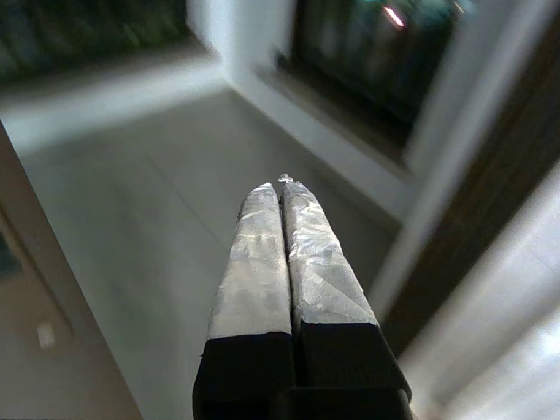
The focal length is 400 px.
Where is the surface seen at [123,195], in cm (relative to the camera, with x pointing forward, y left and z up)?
(151.3, 61.6, 5.9)

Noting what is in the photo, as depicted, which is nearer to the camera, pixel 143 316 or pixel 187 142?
pixel 143 316

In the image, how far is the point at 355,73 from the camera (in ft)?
4.971

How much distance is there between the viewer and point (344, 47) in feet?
4.903

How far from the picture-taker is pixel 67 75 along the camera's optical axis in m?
1.661

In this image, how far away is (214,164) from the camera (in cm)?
170.0

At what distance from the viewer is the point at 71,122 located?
1700 mm

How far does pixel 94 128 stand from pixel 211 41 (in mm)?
673

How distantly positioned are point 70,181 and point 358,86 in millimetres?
1180

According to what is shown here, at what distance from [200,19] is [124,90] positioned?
0.478m

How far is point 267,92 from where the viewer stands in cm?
169.2

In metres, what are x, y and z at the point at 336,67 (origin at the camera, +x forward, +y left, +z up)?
(1.561, -0.214, 0.549)

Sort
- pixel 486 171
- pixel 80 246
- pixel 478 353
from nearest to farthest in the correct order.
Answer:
pixel 486 171
pixel 478 353
pixel 80 246

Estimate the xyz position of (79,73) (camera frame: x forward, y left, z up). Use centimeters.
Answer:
(168.2, 88.6, 60.4)

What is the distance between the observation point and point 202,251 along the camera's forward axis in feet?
4.613

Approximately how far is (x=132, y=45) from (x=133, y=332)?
54.24 inches

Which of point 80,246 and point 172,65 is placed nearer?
point 80,246

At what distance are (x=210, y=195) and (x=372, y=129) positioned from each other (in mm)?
664

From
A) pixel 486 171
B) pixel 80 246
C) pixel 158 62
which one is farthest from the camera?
pixel 158 62

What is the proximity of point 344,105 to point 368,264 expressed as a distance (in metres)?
0.607

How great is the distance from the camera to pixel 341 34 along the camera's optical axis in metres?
1.478

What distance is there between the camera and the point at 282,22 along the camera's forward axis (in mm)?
1603

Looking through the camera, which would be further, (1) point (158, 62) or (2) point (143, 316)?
(1) point (158, 62)
